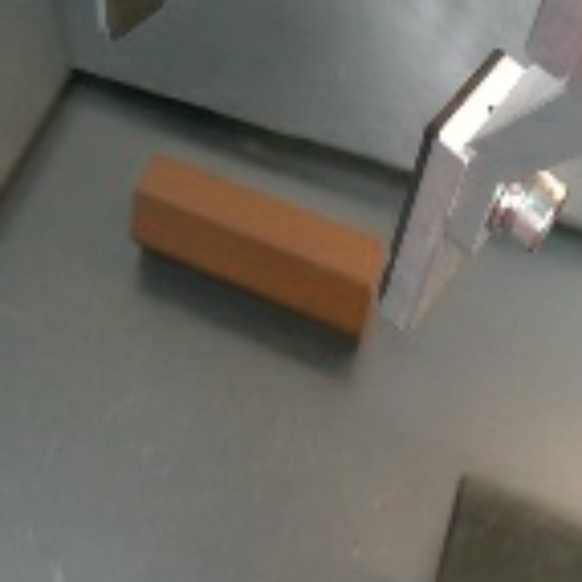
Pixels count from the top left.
Between pixel (234, 6) and pixel (266, 234), which is nearer the lens?
(1) pixel (266, 234) (2) pixel (234, 6)
1
Tell me the distance from the viewpoint to pixel (437, 229).
(1) 7.0cm (2) 12.0cm (3) 20.6cm
2
Work out how far pixel (356, 262) is from the camera's viewpoint.
(1) 24.3cm (2) 41.8cm
1
Please estimate how far pixel (234, 6) lies from pixel (417, 347).
(1) 8.6cm (2) 14.6cm
2
Checking: how far is pixel (417, 347) from my camera right now?
(1) 26.4cm (2) 8.0cm (3) 14.5cm
1
What is the depth value of pixel (457, 356)?
(1) 11.6cm (2) 17.5cm (3) 7.7cm (4) 26.3cm
4
Can you tell how far pixel (352, 429) is from the camera?
(1) 78.7cm (2) 13.6cm (3) 43.9cm (4) 24.5cm
4
